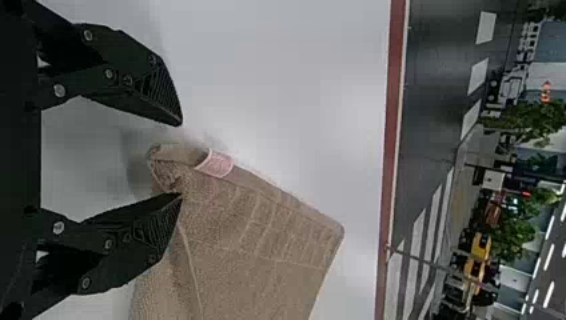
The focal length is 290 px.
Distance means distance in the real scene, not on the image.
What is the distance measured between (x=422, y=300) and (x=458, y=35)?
17.306ft

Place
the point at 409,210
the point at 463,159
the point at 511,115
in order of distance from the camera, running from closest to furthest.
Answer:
the point at 409,210, the point at 463,159, the point at 511,115

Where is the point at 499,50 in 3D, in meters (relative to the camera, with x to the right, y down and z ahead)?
(6.116, -3.074, 8.073)

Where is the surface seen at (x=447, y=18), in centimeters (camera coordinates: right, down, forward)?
(208.3, -178.3, 362.1)

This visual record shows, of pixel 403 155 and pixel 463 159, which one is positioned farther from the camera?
pixel 463 159

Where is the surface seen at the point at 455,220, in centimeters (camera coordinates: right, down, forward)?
(423.9, 152.4, 704.5)

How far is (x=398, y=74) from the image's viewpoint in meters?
2.671

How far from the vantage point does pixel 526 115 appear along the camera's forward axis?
281.90 inches

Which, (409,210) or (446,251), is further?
(446,251)

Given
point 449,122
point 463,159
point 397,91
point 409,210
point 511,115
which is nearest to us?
point 397,91

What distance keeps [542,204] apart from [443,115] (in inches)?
369.48

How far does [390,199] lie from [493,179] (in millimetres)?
6038

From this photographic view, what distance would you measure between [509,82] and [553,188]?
19.956 feet

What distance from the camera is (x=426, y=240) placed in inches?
204.94

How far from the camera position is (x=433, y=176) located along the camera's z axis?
468.6 centimetres

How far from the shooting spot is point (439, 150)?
4.669 m

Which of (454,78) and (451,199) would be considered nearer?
(454,78)

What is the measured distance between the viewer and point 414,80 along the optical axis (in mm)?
3065

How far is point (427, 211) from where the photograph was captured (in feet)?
15.840

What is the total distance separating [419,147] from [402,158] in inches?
25.16

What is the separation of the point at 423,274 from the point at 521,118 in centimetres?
479.3

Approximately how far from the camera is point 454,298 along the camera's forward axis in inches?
280.83

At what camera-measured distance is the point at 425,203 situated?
460.0 cm
